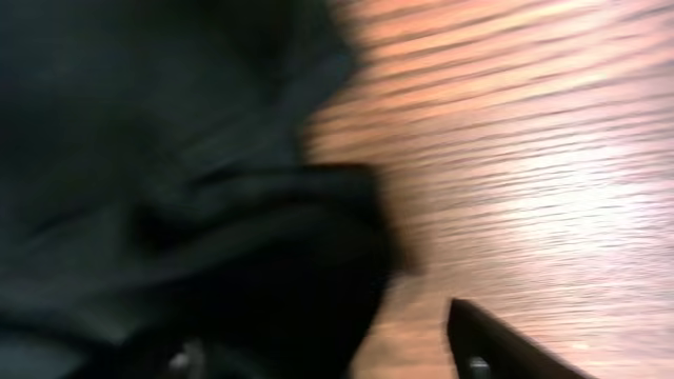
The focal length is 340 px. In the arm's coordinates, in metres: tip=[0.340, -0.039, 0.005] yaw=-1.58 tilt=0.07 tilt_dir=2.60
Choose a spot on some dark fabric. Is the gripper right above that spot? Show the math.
Dark fabric: pixel (183, 240)
Going straight down, the gripper lands at: (334, 283)
Error right in the picture ~ -0.046 m
Error up in the picture ~ 0.014 m
Picture right, in the arm's axes = (cos(yaw), sin(yaw)) = (cos(-1.58), sin(-1.58)) = (-0.009, -1.000)
Picture up, in the arm's axes = (-sin(yaw), cos(yaw)) = (1.000, -0.009)
Move = error right * picture right + error up * picture up = -0.046 * (-0.009, -1.000) + 0.014 * (1.000, -0.009) = (0.014, 0.046) m
Target = tip + move = (0.340, -0.039) + (0.014, 0.046) = (0.354, 0.007) m
Length of the move = sqrt(0.014**2 + 0.046**2) = 0.048 m
Lined up (within 0.02 m)? 0.048 >= 0.02, so no
